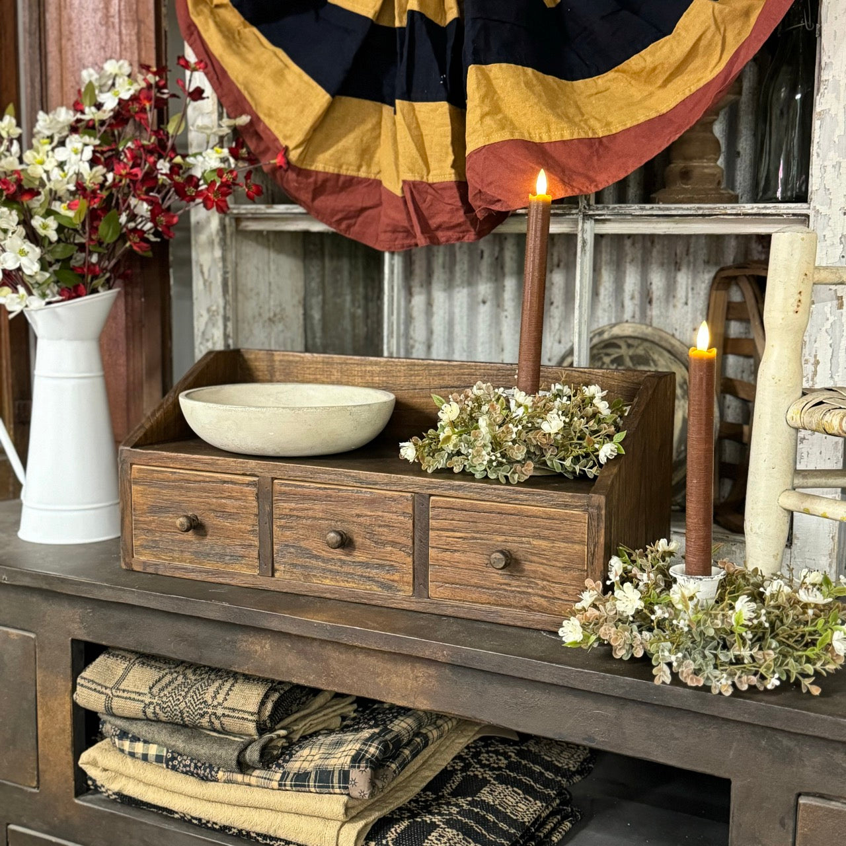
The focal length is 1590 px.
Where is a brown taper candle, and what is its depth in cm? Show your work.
Position in the image: (700, 457)
Opposite edges: (697, 574), (702, 325)
Span in the image = √((702 − 697)² + (574 − 325)²) = 249 px
True span ≈ 25.3 cm
Distance from the camera = focal length × true span / span in the image = 1590 × 25.3 / 249 = 161.6 cm
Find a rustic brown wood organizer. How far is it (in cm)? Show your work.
Position in the image: (391, 498)
Opposite edges: (124, 494), (666, 507)
Span in the image = √((666 − 124)² + (507 − 494)²) = 542 px
True span ≈ 63.1 cm
Distance from the camera = focal length × true span / span in the image = 1590 × 63.1 / 542 = 185.1 cm
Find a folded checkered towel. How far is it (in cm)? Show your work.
Position in the image: (317, 753)
Opposite edges: (117, 748), (457, 722)
Span in the image = √((457 − 117)² + (748 − 722)²) = 341 px
True span ≈ 39.9 cm
Distance from the camera = focal length × true span / span in the image = 1590 × 39.9 / 341 = 186.0 cm
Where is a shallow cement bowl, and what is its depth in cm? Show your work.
Position in the image: (286, 416)
Opposite edges: (183, 413), (389, 416)
Span in the image = √((389 − 183)² + (416 − 413)²) = 206 px
True span ≈ 24.7 cm
Distance from the camera = focal length × true span / span in the image = 1590 × 24.7 / 206 = 190.6 cm
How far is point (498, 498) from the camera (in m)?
1.748
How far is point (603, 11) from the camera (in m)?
2.030
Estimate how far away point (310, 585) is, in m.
1.857
